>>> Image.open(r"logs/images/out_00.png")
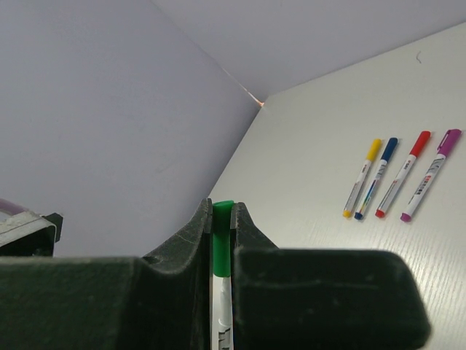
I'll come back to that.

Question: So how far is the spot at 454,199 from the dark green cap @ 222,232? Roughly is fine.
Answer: About 319mm.

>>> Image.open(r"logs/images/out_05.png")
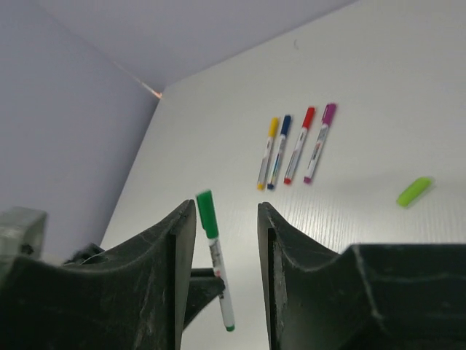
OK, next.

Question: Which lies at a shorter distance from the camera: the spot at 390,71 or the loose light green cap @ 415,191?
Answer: It looks like the loose light green cap @ 415,191 is nearer.

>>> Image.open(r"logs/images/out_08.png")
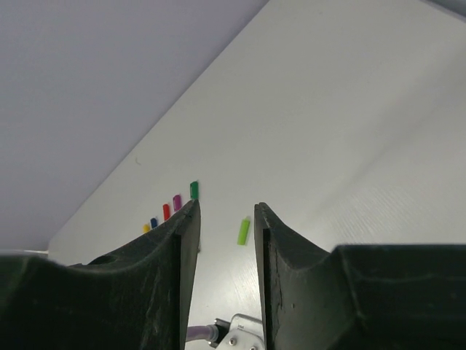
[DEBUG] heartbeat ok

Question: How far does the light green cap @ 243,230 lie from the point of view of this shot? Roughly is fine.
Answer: Approximately 462mm.

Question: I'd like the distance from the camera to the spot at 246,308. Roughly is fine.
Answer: Its depth is about 422mm.

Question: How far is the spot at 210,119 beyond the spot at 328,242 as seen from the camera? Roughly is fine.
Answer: 231mm behind.

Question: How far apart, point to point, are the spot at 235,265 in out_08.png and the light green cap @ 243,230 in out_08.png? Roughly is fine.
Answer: Just about 56mm.

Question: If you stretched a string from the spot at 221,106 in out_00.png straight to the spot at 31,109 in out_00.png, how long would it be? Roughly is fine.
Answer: roughly 500mm

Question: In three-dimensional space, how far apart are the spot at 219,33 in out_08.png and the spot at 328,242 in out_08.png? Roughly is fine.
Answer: About 499mm, straight-line.

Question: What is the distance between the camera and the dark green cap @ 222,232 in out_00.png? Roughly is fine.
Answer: The depth is 136mm.

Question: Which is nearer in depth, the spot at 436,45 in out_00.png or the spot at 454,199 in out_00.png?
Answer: Pretty sure it's the spot at 454,199 in out_00.png.

